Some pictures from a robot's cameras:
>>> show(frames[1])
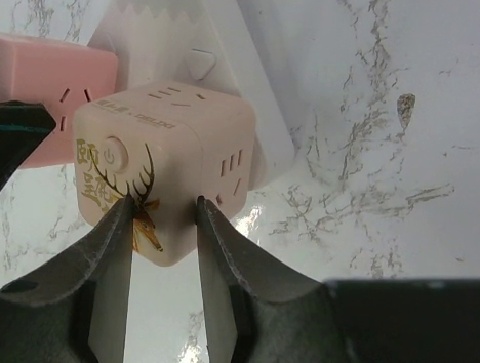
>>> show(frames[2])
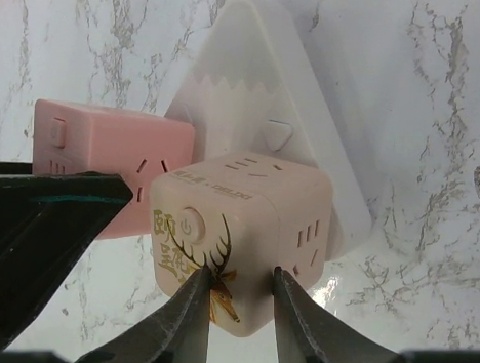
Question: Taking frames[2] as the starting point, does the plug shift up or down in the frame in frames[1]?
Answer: up

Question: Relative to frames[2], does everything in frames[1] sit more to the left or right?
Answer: left

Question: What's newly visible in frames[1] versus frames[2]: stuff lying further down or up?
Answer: down

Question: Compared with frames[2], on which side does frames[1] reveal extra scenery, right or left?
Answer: right

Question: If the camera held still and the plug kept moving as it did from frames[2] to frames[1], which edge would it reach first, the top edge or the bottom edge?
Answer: the top edge

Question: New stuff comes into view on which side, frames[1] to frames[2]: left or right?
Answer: left

